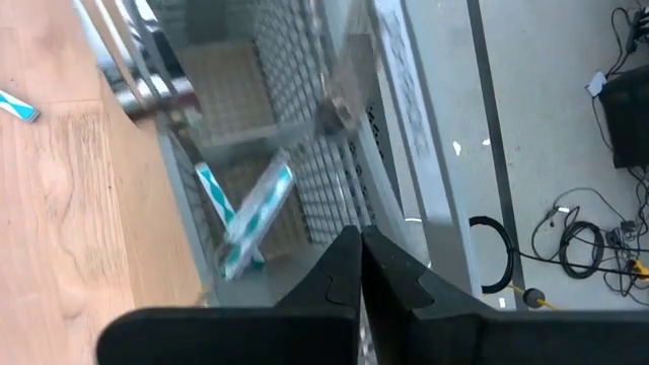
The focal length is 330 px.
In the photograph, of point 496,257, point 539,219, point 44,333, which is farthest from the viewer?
point 539,219

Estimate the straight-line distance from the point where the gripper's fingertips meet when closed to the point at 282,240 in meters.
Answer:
0.183

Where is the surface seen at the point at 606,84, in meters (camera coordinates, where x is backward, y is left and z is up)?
(-1.705, -1.469, 0.525)

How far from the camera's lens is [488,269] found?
1.330 metres

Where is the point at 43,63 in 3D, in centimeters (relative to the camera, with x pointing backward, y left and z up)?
(-24.6, 21.4, 9.2)

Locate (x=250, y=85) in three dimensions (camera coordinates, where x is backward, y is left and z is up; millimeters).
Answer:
(-293, 67, 88)

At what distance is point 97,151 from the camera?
0.254m

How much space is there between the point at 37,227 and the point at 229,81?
0.600 ft

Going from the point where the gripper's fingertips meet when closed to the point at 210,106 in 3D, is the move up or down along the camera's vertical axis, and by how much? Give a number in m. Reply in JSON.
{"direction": "up", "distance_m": 0.085}

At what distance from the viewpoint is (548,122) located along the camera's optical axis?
1592mm

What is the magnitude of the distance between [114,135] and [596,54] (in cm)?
230.2

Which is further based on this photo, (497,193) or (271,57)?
(497,193)

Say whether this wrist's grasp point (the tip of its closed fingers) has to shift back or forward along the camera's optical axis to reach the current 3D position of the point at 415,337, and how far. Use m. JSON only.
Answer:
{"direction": "back", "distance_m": 0.052}

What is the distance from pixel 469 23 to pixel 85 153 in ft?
5.354

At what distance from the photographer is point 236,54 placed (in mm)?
292

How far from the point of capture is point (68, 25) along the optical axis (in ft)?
0.828

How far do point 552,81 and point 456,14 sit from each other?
619 mm

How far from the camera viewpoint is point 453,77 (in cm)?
142.1

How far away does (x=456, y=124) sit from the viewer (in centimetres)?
140.6

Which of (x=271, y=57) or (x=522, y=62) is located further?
(x=522, y=62)

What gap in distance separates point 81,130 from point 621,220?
7.494 ft

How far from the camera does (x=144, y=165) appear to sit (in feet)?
0.866

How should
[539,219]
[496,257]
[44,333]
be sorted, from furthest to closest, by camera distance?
[539,219] → [496,257] → [44,333]

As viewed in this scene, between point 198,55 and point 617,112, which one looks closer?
point 198,55

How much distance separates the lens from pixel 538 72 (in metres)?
1.595

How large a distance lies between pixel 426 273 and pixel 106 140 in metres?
0.272

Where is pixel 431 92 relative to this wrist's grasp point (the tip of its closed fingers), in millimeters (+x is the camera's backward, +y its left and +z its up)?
(-1, -25, 49)
